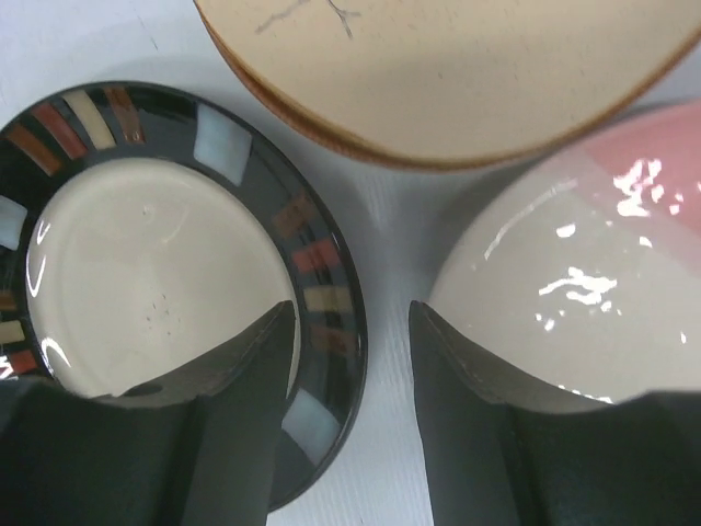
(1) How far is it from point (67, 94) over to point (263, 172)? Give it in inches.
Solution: Roughly 3.7 inches.
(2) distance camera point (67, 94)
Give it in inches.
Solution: Roughly 7.1 inches.
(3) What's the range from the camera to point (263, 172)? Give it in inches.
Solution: Roughly 6.9 inches.
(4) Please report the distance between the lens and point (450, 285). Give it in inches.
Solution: Roughly 6.4 inches.
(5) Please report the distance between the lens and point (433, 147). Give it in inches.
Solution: Roughly 5.9 inches.
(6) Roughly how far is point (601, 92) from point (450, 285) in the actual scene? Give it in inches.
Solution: Roughly 3.3 inches.
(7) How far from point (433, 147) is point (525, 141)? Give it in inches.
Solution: Roughly 1.2 inches.
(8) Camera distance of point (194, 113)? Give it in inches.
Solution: Roughly 6.8 inches.
